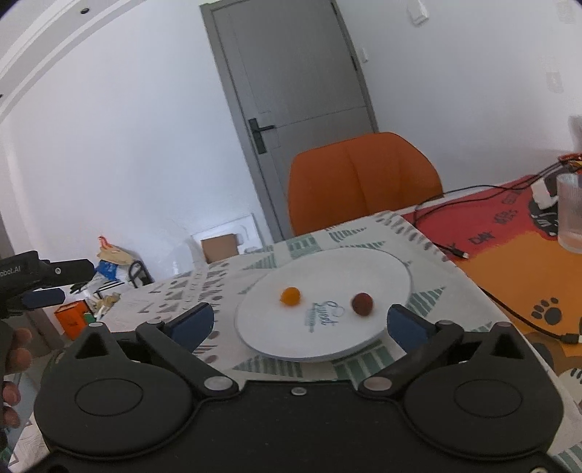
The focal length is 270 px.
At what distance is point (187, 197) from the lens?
170.8 centimetres

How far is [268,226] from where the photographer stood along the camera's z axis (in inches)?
71.55

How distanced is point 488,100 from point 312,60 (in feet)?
4.001

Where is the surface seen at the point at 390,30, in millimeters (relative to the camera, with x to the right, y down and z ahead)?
(438, -1010, 961)

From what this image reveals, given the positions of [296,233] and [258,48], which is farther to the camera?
[258,48]

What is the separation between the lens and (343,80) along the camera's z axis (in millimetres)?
1531

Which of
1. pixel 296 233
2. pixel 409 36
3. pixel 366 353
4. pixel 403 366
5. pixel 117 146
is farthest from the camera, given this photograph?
pixel 117 146

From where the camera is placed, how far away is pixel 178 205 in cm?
171.8

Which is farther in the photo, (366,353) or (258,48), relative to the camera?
(258,48)

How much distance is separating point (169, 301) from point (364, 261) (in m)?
0.373

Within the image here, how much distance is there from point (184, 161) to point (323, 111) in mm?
959

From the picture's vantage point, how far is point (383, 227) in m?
0.499

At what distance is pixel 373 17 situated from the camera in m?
1.025

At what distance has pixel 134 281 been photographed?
165.5 cm

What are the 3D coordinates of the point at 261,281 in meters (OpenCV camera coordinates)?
(-0.052, 0.056, 0.374)

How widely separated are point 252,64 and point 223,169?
0.723m

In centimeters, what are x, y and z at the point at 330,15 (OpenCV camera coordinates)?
(21.0, -152.0, 135.5)

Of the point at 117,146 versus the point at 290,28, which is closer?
the point at 290,28

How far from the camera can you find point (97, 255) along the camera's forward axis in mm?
1702

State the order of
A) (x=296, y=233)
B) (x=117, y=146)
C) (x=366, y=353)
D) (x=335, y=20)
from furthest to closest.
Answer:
(x=117, y=146) → (x=335, y=20) → (x=296, y=233) → (x=366, y=353)

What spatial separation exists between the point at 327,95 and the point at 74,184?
2004 mm

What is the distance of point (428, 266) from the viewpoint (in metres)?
0.336

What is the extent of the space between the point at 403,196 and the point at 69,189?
2.296 metres
